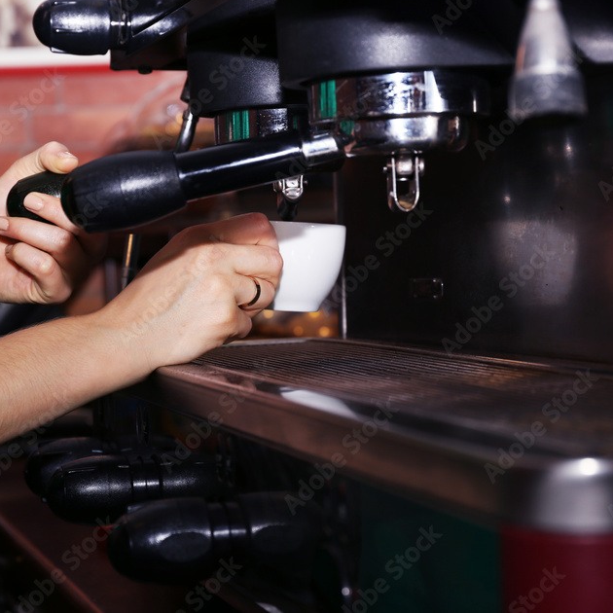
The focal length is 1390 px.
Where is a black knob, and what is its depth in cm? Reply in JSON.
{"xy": [211, 537], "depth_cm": 76.0}
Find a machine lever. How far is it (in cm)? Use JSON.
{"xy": [174, 177], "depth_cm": 77.0}
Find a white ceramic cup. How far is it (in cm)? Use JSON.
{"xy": [307, 264], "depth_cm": 90.7}
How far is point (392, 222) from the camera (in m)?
1.022
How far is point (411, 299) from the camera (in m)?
1.001
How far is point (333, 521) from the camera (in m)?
0.714
